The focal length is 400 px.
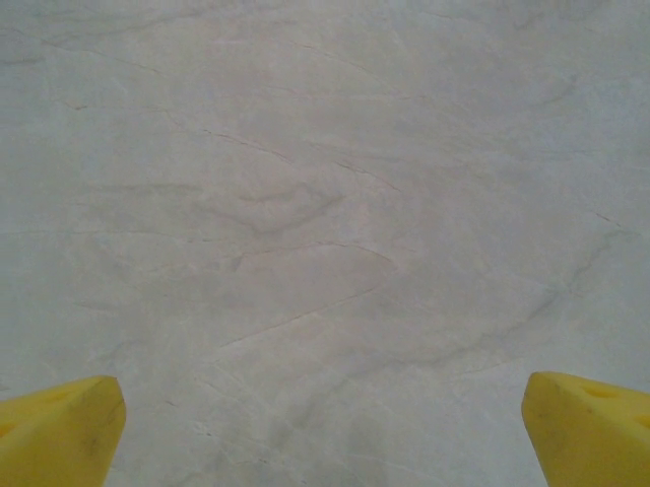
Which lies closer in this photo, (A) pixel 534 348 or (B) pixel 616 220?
(A) pixel 534 348

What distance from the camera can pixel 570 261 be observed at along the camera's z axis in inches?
10.52

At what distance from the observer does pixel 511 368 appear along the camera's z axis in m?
0.24

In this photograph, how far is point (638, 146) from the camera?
0.31 m

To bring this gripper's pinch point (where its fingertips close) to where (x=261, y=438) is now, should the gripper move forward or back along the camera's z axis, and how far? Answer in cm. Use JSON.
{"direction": "forward", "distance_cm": 12.1}

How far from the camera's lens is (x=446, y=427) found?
22.1 cm

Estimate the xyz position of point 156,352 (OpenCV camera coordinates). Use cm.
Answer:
(-9.4, 6.2, 22.9)

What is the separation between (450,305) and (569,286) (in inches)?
3.27

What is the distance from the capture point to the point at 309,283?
251mm

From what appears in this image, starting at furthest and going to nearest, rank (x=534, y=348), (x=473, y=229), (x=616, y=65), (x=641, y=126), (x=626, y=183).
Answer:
(x=616, y=65) > (x=641, y=126) > (x=626, y=183) > (x=473, y=229) > (x=534, y=348)

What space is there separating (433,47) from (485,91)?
6.3 cm

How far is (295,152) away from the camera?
0.29 meters

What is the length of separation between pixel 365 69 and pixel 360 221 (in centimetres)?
14.3

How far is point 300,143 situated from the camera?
29.5 cm

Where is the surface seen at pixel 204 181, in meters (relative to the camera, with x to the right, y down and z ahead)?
(-0.080, -0.044, 0.278)

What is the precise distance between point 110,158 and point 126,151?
0.040 feet

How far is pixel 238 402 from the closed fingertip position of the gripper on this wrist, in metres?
0.14

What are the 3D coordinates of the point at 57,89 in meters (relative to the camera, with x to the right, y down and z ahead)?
(-0.202, -0.120, 0.305)

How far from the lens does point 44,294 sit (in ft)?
0.78

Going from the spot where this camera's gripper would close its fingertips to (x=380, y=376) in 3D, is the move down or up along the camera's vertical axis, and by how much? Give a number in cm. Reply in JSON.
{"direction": "down", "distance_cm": 4.1}

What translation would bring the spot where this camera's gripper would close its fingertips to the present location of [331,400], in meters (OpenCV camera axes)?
(0.006, 0.052, 0.131)

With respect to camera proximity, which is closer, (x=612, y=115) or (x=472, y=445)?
(x=472, y=445)

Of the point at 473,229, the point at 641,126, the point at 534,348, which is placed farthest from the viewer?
the point at 641,126

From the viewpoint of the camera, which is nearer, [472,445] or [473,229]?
[472,445]

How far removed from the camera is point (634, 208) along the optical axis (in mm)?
287

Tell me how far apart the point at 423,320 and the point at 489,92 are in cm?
20.5

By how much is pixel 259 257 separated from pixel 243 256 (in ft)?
0.03
